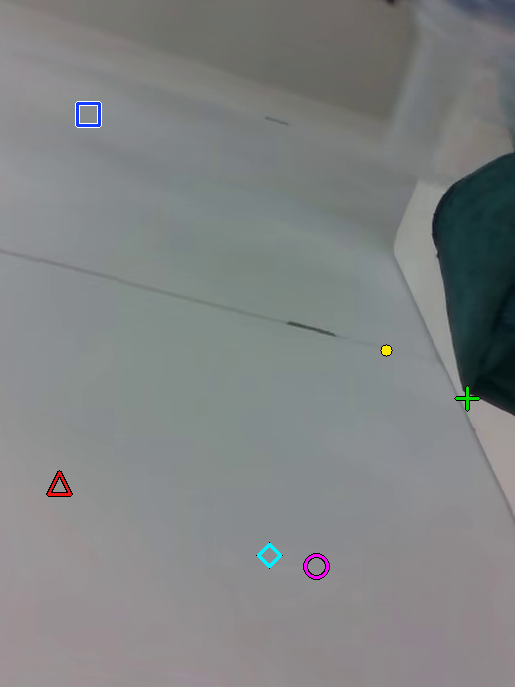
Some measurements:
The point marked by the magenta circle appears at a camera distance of 39.4 cm.
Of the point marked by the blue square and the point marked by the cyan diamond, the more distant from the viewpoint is the point marked by the blue square.
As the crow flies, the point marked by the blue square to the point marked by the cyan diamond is 73.2 cm.
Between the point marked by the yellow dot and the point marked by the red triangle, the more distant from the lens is the point marked by the yellow dot.
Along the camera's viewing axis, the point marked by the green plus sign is 59.7 cm out.
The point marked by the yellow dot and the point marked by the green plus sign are 8.0 cm apart.
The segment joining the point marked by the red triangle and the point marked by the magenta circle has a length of 14.0 cm.
